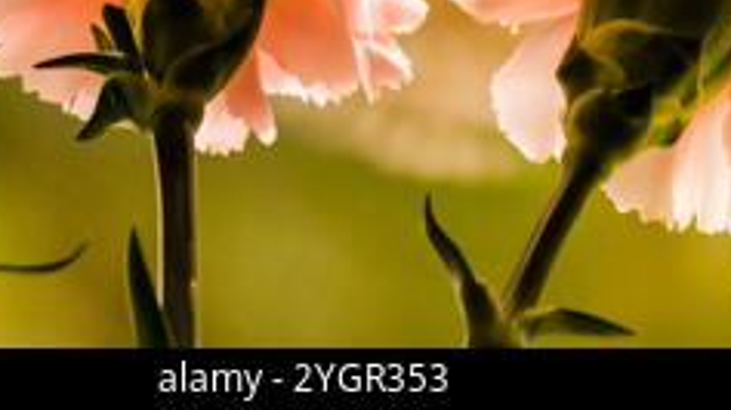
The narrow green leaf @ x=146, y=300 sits 36.8 cm from the camera.
